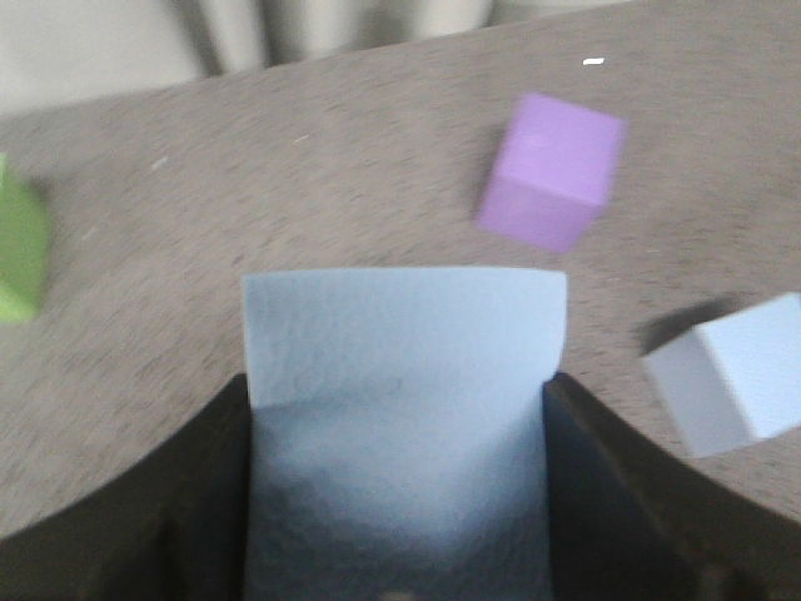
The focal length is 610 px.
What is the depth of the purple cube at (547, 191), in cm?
34.7
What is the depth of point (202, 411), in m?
0.098
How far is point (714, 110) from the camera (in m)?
0.436
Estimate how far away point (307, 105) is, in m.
0.410
